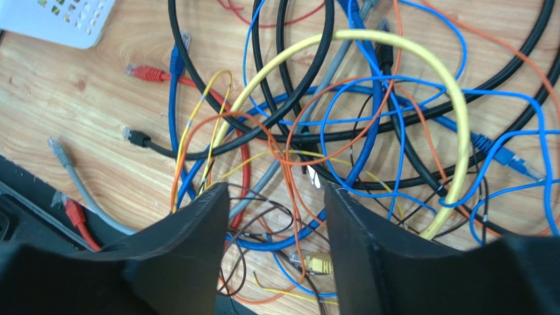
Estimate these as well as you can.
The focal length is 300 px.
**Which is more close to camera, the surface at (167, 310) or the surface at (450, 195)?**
surface at (167, 310)

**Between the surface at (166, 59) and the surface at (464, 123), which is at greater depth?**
surface at (166, 59)

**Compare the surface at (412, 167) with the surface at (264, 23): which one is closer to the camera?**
surface at (412, 167)

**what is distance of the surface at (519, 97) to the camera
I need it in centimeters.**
19.3

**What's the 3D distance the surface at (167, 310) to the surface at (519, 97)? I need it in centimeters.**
23.0

